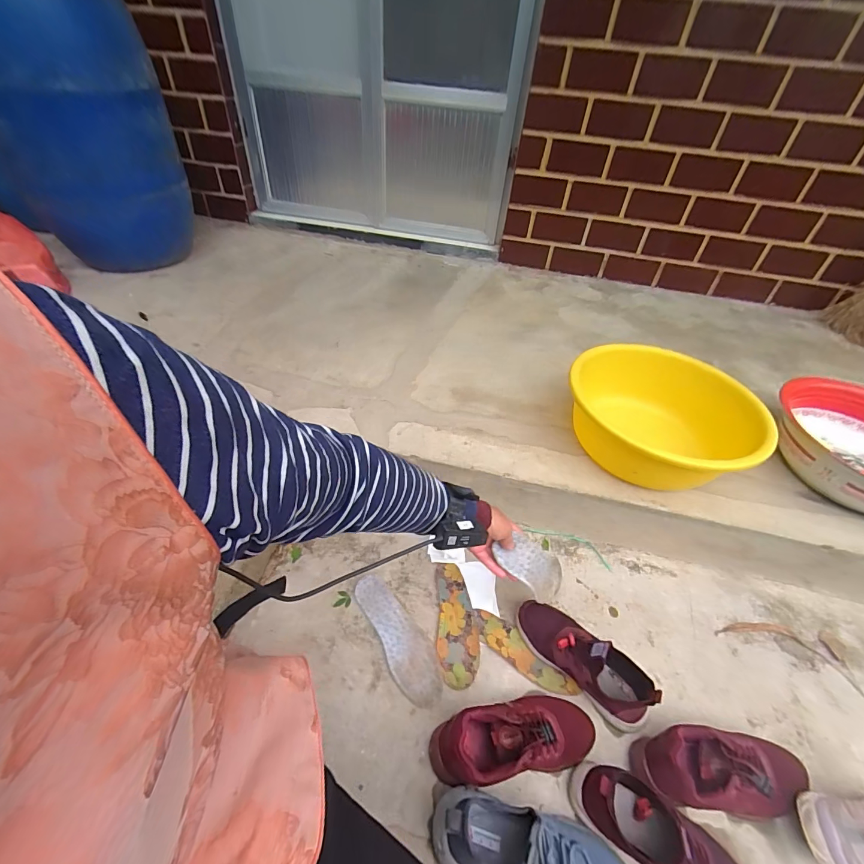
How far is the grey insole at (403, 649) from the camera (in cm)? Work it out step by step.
Edge pixels: (369, 575), (432, 706)
Actual size parallel to the image plane ≈ 27.5 cm
Size in pixels = √((432 - 369)² + (706 - 575)²) = 145 px
Focal length ≈ 390 px
Distance from the camera = focal length · actual size / size in pixels = 390 · 27.5 / 145 = 74.0 cm
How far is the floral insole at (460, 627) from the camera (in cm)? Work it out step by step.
Edge pixels: (456, 566), (456, 691)
Actual size parallel to the image plane ≈ 24.3 cm
Size in pixels = 691 - 566 = 125 px
Distance from the camera = focal length · actual size / size in pixels = 390 · 24.3 / 125 = 75.8 cm
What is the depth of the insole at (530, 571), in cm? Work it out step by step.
Edge pixels: (494, 544), (555, 597)
Actual size parallel to the image plane ≈ 14.0 cm
Size in pixels = √((555 - 494)² + (597 - 544)²) = 81 px
Distance from the camera = focal length · actual size / size in pixels = 390 · 14.0 / 81 = 67.4 cm
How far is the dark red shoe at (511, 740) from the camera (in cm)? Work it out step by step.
Edge pixels: (429, 756), (593, 724)
Actual size parallel to the image plane ≈ 25.6 cm
Size in pixels = √((593 - 429)² + (756 - 724)²) = 167 px
Distance from the camera = focal length · actual size / size in pixels = 390 · 25.6 / 167 = 59.8 cm
